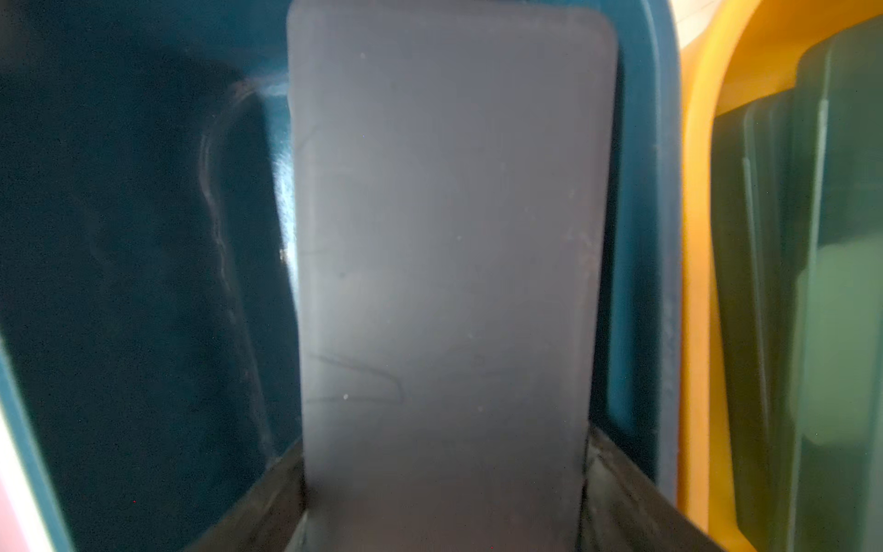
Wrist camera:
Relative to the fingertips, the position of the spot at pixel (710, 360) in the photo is higher.
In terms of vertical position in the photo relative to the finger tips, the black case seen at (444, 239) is further up.
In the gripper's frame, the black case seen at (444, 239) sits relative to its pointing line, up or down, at 6.3 cm up.
